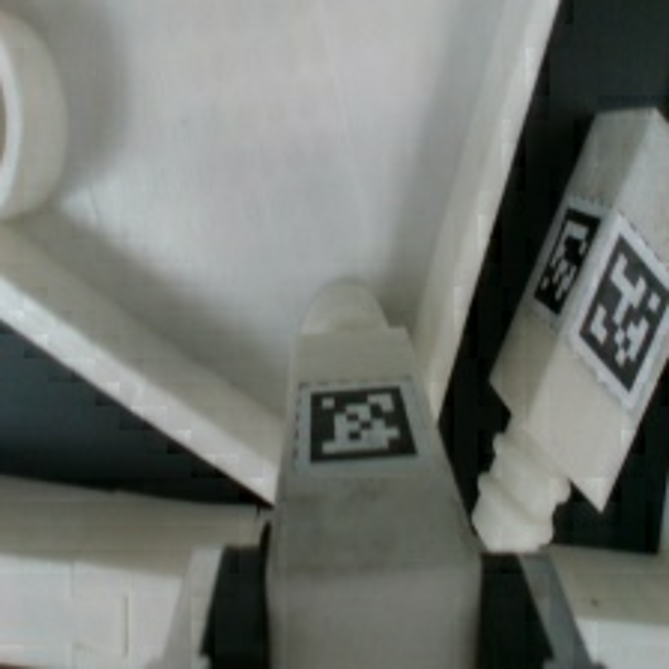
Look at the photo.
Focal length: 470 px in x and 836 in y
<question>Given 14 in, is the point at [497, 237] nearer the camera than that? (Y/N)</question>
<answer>Y.</answer>
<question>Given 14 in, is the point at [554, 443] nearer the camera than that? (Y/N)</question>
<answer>Y.</answer>
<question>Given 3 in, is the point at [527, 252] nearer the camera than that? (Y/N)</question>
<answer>N.</answer>
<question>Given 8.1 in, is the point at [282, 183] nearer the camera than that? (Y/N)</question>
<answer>Y.</answer>
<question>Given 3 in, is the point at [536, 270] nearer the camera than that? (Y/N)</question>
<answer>N.</answer>
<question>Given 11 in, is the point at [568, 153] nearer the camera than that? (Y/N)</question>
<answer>Y.</answer>
